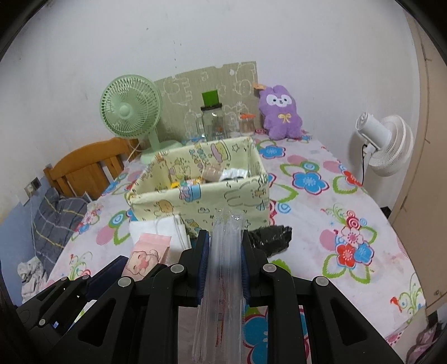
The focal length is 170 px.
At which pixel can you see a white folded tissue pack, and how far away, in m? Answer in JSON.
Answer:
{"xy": [160, 230], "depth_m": 0.202}

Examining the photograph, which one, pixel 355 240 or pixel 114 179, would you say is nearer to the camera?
pixel 355 240

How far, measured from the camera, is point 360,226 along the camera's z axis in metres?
0.21

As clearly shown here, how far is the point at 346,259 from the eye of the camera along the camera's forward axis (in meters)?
0.18

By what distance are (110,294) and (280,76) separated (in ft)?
2.40

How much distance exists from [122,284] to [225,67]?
2.254 feet

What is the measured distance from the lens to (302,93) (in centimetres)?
55.4

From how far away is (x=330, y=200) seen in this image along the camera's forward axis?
0.27 meters

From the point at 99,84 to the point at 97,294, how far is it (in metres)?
0.86

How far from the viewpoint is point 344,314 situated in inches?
1.69

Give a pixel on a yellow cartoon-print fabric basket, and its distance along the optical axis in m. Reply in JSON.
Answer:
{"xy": [201, 202], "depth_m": 0.215}

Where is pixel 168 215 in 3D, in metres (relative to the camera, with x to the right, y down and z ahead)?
(-0.074, 0.032, 0.228)

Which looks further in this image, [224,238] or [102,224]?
[102,224]

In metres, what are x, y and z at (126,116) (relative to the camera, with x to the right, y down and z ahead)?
(-0.284, -0.224, 0.422)

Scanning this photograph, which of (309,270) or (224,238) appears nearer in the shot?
(224,238)

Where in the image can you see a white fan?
[386,143]

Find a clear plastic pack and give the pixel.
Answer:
(224, 259)

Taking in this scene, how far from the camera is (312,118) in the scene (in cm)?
60.8

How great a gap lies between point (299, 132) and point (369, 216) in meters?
0.38

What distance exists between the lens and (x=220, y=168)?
0.34 metres

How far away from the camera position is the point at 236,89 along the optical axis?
572mm

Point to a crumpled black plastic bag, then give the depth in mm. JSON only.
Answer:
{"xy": [269, 236], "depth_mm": 207}
